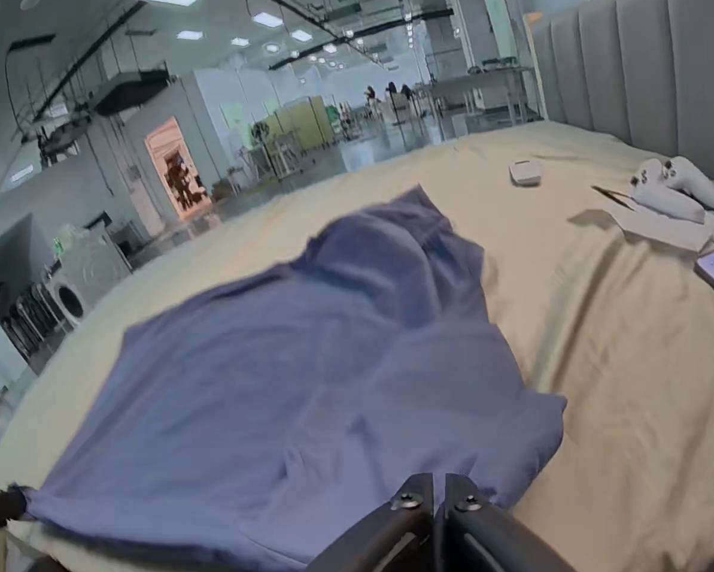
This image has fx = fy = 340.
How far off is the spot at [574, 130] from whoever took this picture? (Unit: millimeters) The camera is 693 mm from the spot at [574, 130].
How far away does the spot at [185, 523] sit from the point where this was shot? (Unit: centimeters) I'd say 18.6 cm.
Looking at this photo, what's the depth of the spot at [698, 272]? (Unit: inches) Depth: 8.0 in.
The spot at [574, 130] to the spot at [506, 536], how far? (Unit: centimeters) Somewhere around 93.6 cm.
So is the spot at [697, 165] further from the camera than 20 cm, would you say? yep
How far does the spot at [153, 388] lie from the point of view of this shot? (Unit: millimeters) Close to 395 mm.
